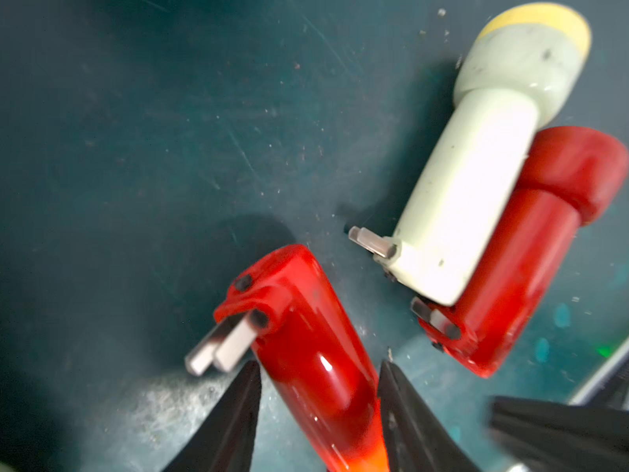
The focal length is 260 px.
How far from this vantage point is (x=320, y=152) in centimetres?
11.8

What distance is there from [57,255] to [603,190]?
0.221 metres

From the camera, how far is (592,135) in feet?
0.375

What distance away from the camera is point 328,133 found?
0.389 feet

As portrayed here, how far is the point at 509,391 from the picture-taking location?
0.175 meters

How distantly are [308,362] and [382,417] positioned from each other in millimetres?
32

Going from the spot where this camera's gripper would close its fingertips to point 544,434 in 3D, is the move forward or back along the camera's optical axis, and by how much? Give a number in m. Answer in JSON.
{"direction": "back", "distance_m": 0.021}

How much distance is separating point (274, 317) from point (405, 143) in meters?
0.103

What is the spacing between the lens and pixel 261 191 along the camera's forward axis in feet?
0.367

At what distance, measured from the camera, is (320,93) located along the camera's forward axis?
116 millimetres

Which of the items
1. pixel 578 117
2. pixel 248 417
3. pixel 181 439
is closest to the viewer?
pixel 248 417

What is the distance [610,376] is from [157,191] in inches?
13.43

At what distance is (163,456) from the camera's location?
0.363 feet

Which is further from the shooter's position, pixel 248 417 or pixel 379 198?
pixel 379 198

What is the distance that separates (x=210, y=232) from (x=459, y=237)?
0.329 feet

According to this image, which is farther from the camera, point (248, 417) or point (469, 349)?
point (469, 349)

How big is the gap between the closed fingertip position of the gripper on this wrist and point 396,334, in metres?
0.061

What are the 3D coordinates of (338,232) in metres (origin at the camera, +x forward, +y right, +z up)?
(0.125, 0.012, 0.002)

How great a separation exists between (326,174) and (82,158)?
9.0 centimetres

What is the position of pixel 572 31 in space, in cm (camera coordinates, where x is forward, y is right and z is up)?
(10.0, 10.2, 7.5)

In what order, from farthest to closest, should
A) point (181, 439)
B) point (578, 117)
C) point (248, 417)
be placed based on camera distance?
point (578, 117) > point (181, 439) > point (248, 417)

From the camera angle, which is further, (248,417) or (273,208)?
(273,208)

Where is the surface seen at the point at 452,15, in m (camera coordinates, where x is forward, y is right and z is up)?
(0.133, 0.072, 0.107)

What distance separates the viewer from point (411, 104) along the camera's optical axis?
13.1cm

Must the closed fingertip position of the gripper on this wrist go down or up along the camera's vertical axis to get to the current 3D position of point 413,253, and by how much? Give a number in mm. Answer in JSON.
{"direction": "up", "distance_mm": 41}

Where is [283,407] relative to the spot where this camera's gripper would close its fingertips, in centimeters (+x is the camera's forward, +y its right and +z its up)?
(2.9, -1.7, -2.7)

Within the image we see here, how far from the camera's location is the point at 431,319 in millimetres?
118
